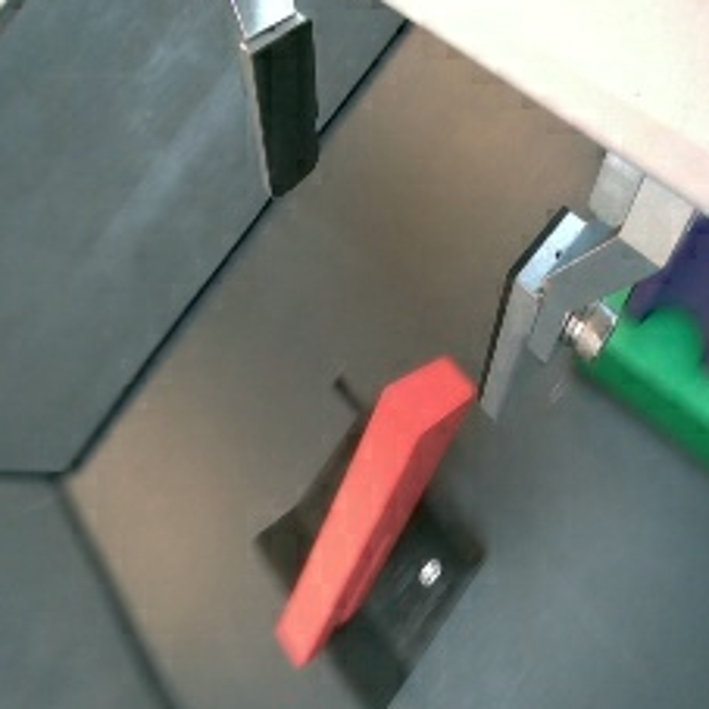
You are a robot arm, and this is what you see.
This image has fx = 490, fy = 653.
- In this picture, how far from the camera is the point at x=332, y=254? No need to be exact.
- roughly 42 centimeters
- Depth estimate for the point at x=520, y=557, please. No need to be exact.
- roughly 33 centimeters
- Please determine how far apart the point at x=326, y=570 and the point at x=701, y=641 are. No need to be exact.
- roughly 24 centimeters
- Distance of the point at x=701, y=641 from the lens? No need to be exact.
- roughly 29 centimeters
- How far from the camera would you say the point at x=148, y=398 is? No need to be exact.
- roughly 43 centimeters
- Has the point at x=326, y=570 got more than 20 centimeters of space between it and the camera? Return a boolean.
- true
